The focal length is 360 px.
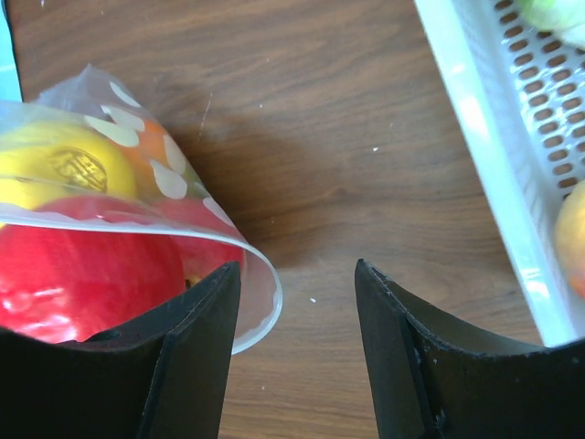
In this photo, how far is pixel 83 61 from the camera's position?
1.223 feet

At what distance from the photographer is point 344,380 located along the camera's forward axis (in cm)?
31.9

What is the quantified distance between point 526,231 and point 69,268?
20.1 centimetres

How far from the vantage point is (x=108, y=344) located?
0.216 feet

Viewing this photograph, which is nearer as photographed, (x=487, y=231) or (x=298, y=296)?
(x=487, y=231)

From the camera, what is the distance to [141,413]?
6.2cm

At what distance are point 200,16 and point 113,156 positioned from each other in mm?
185

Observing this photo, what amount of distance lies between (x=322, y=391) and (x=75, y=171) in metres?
0.269

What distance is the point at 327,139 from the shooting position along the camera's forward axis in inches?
11.43

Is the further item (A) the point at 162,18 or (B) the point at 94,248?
(A) the point at 162,18

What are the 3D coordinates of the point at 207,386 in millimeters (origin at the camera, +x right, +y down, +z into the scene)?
(-25, 44, 98)

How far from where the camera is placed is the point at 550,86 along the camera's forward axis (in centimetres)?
22.4

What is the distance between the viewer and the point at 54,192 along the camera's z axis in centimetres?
16.7

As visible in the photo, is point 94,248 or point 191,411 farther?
point 94,248

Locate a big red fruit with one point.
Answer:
[83,274]

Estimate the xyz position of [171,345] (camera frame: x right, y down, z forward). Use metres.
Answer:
(-0.025, 0.024, 0.071)

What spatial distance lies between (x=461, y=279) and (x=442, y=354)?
23.4 centimetres

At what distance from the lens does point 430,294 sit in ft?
0.918
